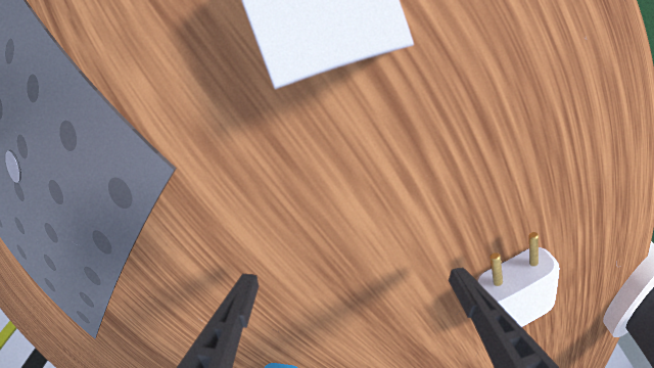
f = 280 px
**Question:** In the image seen by the wrist camera, must the arm shift upward or downward to aim at the coin @ 15,166? Use a full sentence.
**Answer:** To point right at the coin @ 15,166, the image-frame shift for the gripper is up.

**Question:** Want to know: the surface at 252,95 or the surface at 450,3, nearer the gripper tips? Use a full sentence.
**Answer:** Between the surface at 450,3 and the surface at 252,95, the end-of-arm tool is nearest to the surface at 252,95.

**Question:** Tell me whether the jaws would still fall short of the surface at 225,222 once pushed 4.1 cm along their axis.
**Answer:** No

**Question:** What is the full left/right, up/down, forward/back move of the jaws toward the charger @ 523,282? Use a full sentence.
**Answer:** For the tool tip to get to the charger @ 523,282, move it 7.1 cm to the right, 0.8 cm down and 0.2 cm back.

